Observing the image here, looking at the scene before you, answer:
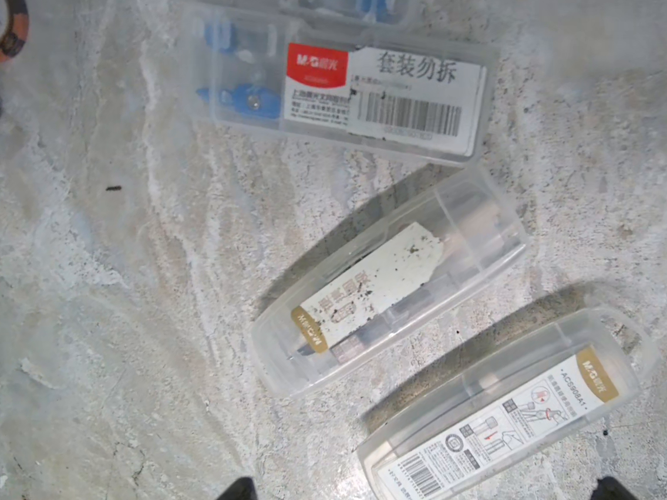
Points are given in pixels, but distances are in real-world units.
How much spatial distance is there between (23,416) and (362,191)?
237 millimetres

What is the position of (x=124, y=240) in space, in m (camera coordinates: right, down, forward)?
(-0.100, -0.003, 0.223)

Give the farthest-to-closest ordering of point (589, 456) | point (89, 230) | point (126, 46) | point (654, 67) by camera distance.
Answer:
1. point (89, 230)
2. point (126, 46)
3. point (589, 456)
4. point (654, 67)

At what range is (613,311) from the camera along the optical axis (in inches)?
5.93

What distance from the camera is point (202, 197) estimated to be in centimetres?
20.6

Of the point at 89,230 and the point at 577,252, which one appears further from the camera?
the point at 89,230

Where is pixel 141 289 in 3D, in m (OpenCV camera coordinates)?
(-0.094, 0.020, 0.225)

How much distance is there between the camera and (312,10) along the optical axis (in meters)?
0.160

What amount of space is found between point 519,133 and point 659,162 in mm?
57

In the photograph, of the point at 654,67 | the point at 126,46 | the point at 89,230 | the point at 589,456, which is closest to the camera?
the point at 654,67

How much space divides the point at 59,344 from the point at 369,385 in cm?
17.2

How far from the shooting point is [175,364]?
227 millimetres

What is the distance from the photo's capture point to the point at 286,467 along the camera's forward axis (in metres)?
0.217

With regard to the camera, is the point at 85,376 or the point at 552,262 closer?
the point at 552,262

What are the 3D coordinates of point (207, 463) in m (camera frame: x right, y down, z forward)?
(-0.067, 0.111, 0.232)

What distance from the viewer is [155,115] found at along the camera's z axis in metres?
0.207

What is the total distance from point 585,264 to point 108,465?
27.9 centimetres

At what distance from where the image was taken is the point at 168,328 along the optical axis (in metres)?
0.225

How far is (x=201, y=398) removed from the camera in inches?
8.89

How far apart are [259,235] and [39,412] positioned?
172mm

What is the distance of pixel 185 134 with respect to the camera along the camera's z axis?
20.4 centimetres

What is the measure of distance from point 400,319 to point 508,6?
12.5cm
